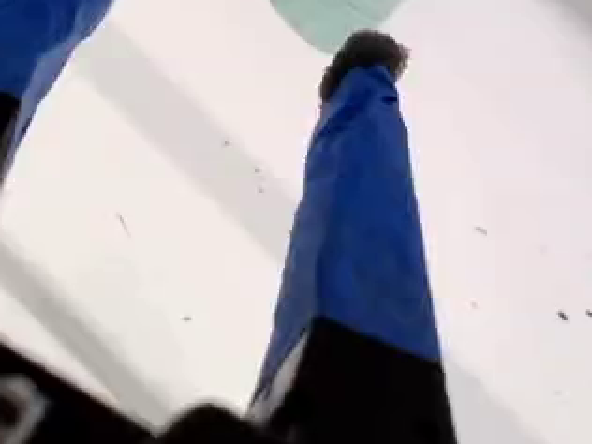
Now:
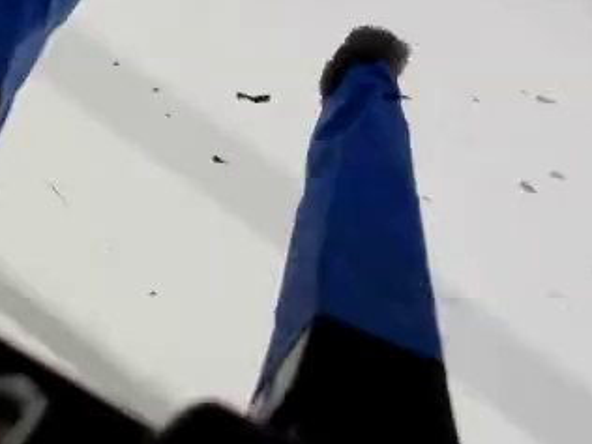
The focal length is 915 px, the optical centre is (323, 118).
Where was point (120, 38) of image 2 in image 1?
[241, 130]
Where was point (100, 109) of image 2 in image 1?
[197, 175]
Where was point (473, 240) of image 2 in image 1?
[503, 343]
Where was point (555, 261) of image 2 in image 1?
[567, 371]
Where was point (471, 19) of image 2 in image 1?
[557, 197]
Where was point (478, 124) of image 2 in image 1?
[537, 266]
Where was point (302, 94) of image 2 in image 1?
hidden
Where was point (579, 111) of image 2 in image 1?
out of view
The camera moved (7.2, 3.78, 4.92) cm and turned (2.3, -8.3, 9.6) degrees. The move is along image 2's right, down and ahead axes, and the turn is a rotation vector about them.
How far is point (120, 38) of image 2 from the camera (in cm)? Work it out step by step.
Match in image 1: (241, 130)
Lens distortion: small
Corrected for the turn = (241, 130) rotated by (-2.3, 8.3, -9.6) degrees = (379, 169)
Parallax in x = 379 - 120 = 259 px
Pixels from centre = 379 - 323 = 56 px
Depth = (focal length * move right - pixels from centre * move ahead) / parallax = (915 * 7.2 - 56 * 4.92) / 259 = (6588 - 275.52) / 259 = 6312.48 / 259 = 24.4 cm
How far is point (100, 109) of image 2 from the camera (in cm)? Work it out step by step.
Match in image 1: (197, 175)
Lens distortion: small
Corrected for the turn = (197, 175) rotated by (-2.3, 8.3, -9.6) degrees = (344, 220)
Parallax in x = 344 - 100 = 244 px
Pixels from centre = 344 - 323 = 21 px
Depth = (focal length * move right - pixels from centre * move ahead) / parallax = (915 * 7.2 - 21 * 4.92) / 244 = (6588 - 103.32) / 244 = 6484.68 / 244 = 26.6 cm
